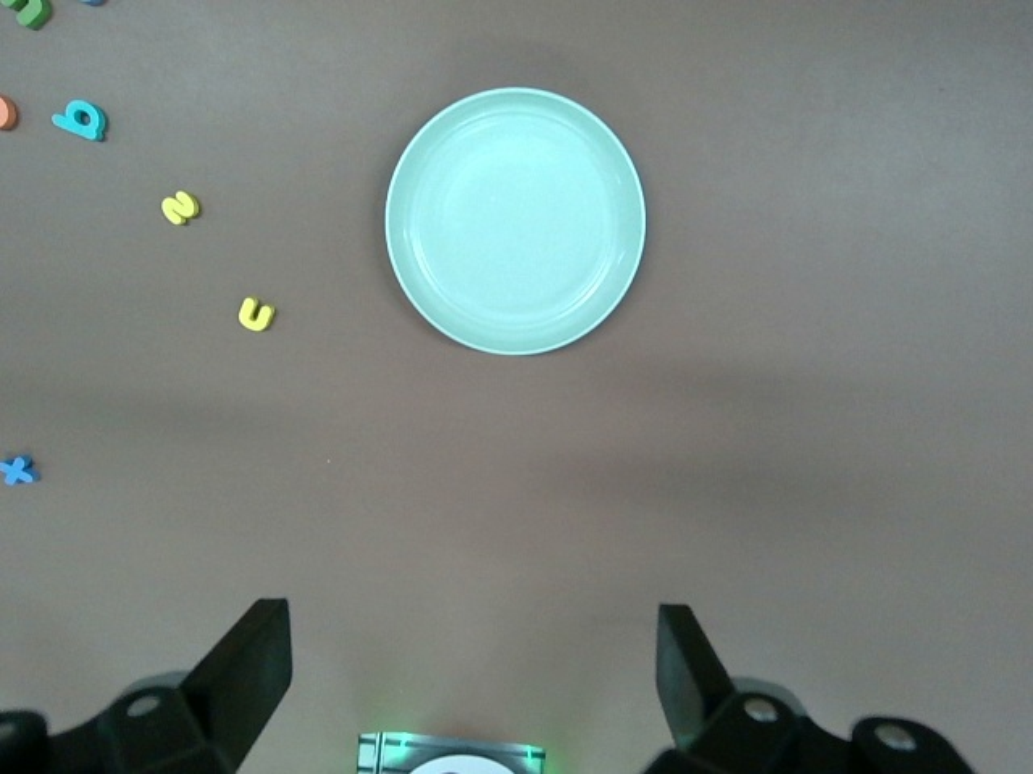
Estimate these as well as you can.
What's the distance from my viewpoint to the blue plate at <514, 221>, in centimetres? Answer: 49.5
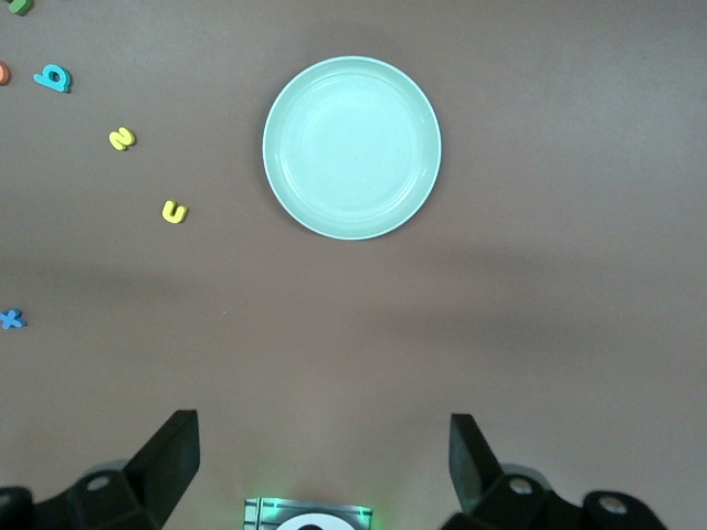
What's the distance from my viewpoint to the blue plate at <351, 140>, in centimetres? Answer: 49.1
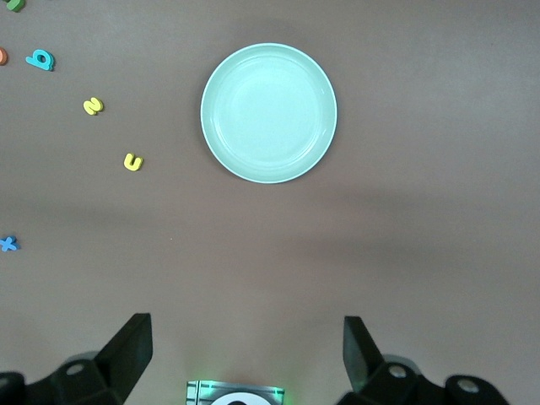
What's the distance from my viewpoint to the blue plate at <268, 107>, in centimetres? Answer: 49.1
